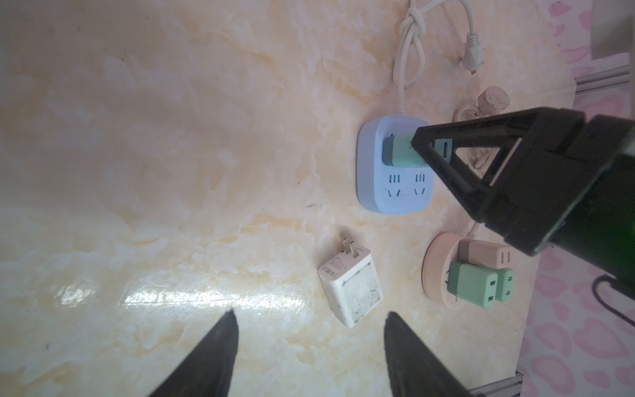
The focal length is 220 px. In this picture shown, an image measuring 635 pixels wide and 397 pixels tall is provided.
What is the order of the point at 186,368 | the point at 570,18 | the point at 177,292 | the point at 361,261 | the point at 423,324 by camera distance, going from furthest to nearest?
the point at 570,18
the point at 423,324
the point at 361,261
the point at 177,292
the point at 186,368

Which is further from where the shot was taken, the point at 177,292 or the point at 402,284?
the point at 402,284

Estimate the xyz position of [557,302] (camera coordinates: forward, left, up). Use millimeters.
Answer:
(539, -602, -238)

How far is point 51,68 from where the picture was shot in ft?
0.428

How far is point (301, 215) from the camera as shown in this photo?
21.8cm

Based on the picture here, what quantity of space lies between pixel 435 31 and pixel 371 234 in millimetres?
261

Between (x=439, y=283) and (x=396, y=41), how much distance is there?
0.955ft

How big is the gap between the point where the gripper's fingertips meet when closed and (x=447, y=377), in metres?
0.051

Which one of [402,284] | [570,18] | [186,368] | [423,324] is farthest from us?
[570,18]

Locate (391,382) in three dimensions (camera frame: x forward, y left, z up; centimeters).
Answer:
(8.7, -3.2, -6.8)

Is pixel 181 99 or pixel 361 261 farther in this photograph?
pixel 361 261

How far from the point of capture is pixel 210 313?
18.5 centimetres

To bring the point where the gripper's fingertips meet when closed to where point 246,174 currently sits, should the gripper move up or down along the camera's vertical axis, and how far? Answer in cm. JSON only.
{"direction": "up", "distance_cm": 7.0}

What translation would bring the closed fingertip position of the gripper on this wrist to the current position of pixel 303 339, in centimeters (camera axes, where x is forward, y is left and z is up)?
(13.7, 0.7, -8.8)

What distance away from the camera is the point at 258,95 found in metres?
0.189

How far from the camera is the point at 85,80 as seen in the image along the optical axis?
0.138 meters

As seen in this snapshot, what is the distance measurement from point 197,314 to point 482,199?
22.2 centimetres

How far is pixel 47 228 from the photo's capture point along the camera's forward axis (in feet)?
0.444

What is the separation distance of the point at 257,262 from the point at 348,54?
214 mm

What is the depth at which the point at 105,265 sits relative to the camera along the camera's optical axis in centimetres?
15.0

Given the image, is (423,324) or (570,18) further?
(570,18)

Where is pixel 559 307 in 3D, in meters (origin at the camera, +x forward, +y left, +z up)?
(0.534, -0.602, -0.246)

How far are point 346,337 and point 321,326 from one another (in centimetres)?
4.2

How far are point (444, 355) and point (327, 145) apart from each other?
1.276 feet

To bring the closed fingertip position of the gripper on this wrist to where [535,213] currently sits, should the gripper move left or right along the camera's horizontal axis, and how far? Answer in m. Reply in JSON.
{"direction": "right", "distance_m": 0.119}

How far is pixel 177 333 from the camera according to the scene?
0.573 feet

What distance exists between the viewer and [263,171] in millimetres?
196
